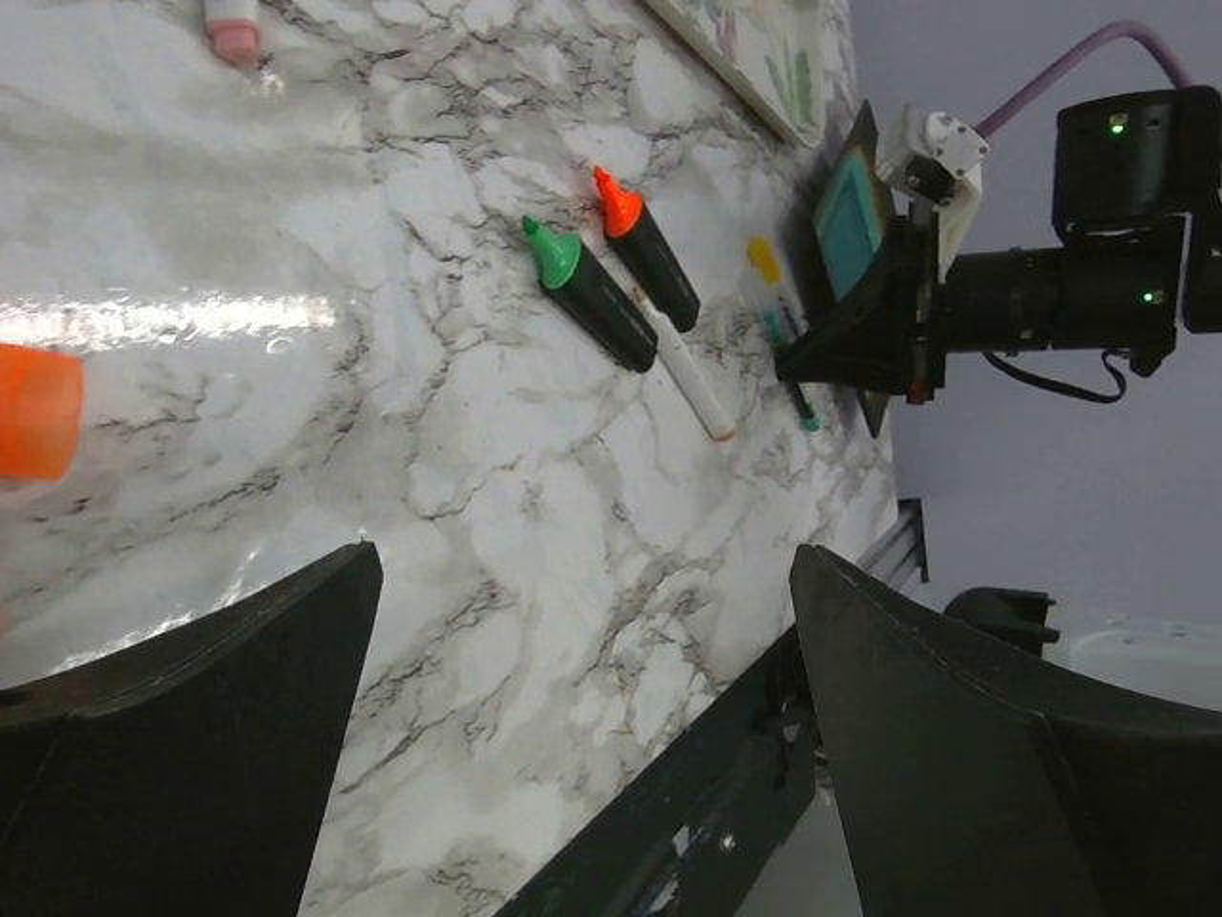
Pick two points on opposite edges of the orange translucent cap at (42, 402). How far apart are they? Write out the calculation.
True size ≈ 2.6 cm
Endpoints: (42, 352), (42, 478)
Size in pixels = 478 - 352 = 126 px
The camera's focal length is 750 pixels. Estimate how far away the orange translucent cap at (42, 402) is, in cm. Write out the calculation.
Depth = focal length * true size / size in pixels = 750 * 2.6 / 126 = 15.5 cm
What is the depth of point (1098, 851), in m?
0.059
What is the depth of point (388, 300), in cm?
24.1
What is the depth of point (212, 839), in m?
0.090
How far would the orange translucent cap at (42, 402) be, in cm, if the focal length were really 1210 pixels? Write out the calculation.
Depth = focal length * true size / size in pixels = 1210 * 2.6 / 126 = 25.0 cm
